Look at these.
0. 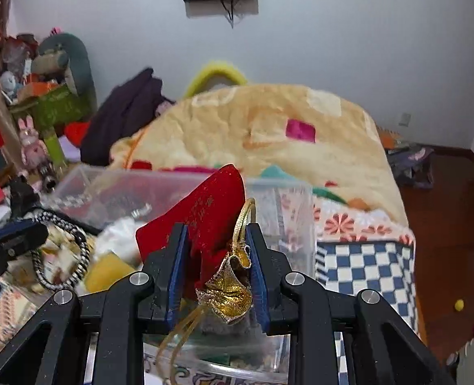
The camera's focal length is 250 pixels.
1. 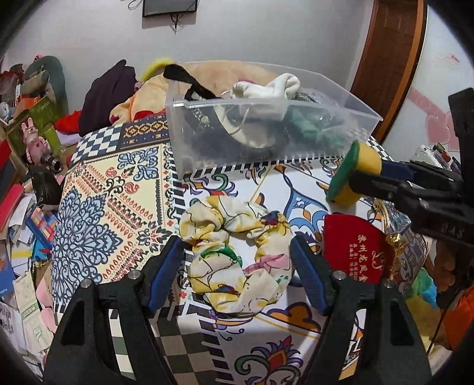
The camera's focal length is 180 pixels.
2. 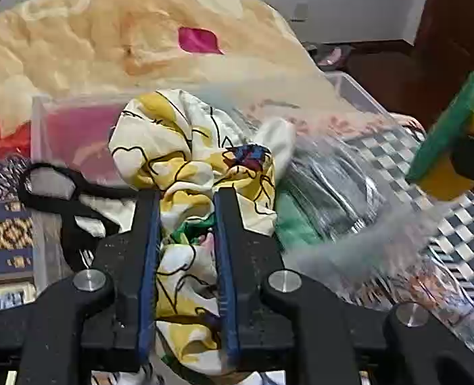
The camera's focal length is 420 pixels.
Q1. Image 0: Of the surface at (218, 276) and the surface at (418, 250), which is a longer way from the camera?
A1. the surface at (418, 250)

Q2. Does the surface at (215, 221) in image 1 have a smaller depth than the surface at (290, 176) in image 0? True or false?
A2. true

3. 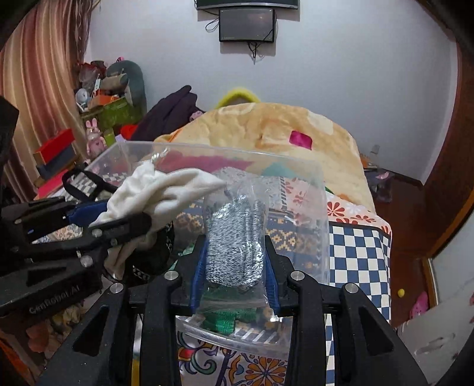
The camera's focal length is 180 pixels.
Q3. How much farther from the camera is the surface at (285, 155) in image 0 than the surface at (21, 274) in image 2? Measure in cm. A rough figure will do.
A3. 31 cm

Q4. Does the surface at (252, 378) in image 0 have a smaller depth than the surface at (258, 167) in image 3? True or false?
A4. true

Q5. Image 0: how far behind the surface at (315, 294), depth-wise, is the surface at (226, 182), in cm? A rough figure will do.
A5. 6 cm

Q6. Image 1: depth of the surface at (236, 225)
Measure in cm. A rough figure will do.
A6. 13 cm

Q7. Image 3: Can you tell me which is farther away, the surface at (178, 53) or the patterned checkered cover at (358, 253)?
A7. the surface at (178, 53)

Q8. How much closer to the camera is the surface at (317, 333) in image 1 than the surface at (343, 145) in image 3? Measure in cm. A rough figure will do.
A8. 49 cm

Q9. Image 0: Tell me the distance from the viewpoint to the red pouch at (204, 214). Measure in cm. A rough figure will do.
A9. 13 cm

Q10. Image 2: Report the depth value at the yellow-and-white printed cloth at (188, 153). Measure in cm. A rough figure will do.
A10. 14 cm

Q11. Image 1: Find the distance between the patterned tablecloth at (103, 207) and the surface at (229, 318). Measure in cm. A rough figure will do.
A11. 14 cm

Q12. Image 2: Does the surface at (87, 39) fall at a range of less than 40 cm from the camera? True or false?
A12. false

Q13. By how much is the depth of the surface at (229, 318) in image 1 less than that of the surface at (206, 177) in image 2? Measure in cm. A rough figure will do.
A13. 4 cm

